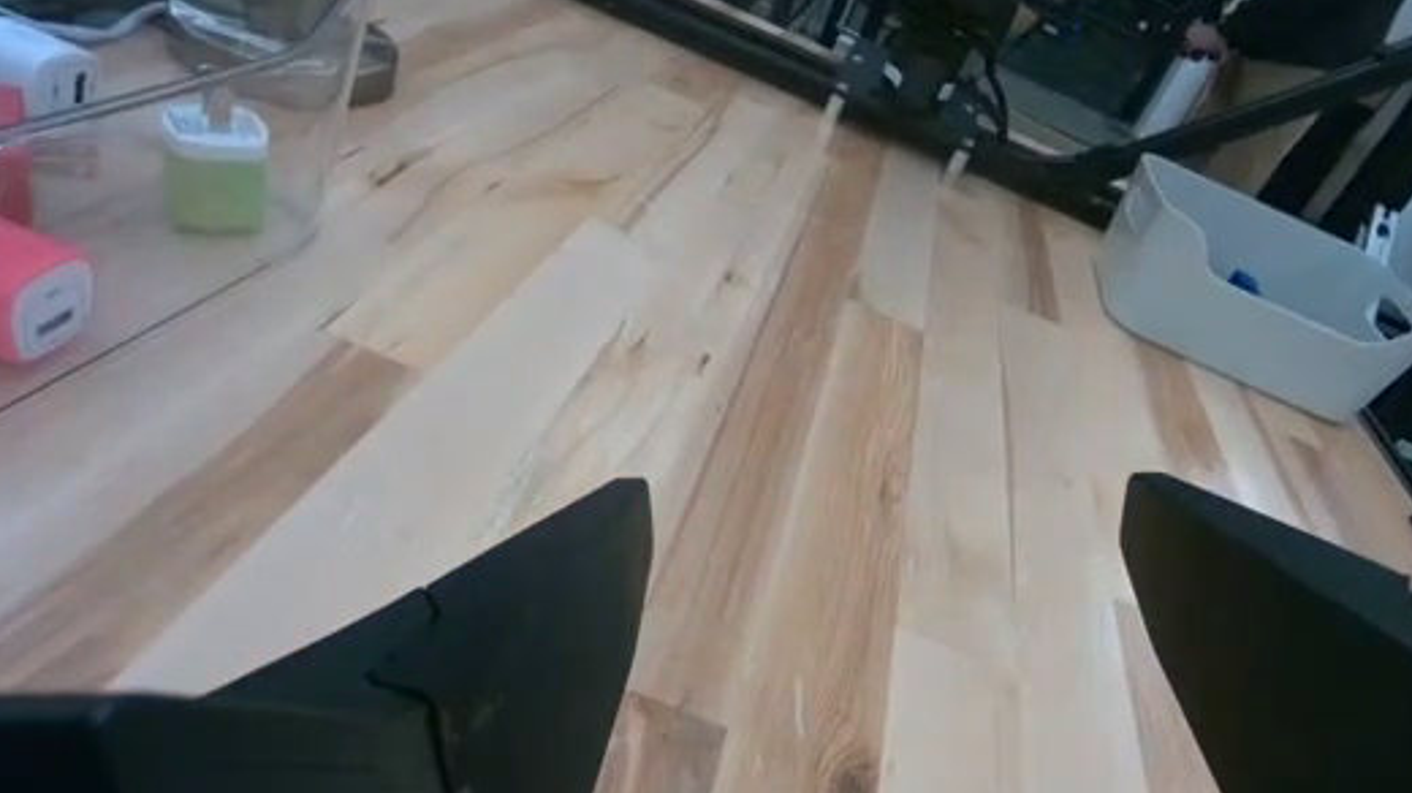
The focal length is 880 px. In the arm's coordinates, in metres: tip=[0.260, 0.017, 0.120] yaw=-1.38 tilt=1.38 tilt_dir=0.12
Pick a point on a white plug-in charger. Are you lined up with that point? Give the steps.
White plug-in charger: at (4, 52)
Going straight down, the gripper lands: below the picture
Error right in the picture ≈ -0.282 m
Error up in the picture ≈ 0.234 m
Picture right, in the arm's axes = (cos(yaw), sin(yaw)) = (cos(-1.38), sin(-1.38)) = (0.190, -0.982)
Picture up, in the arm's axes = (-sin(yaw), cos(yaw)) = (0.982, 0.190)
Move = error right * picture right + error up * picture up = -0.282 * (0.190, -0.982) + 0.234 * (0.982, 0.190) = (0.176, 0.321) m
Goal = tip + move = (0.260, 0.017) + (0.176, 0.321) = (0.436, 0.338) m
Distance to move = sqrt(0.176^2 + 0.321^2) = 0.366 m
Lined up (within 0.02 m)? 0.366 >= 0.02, so no
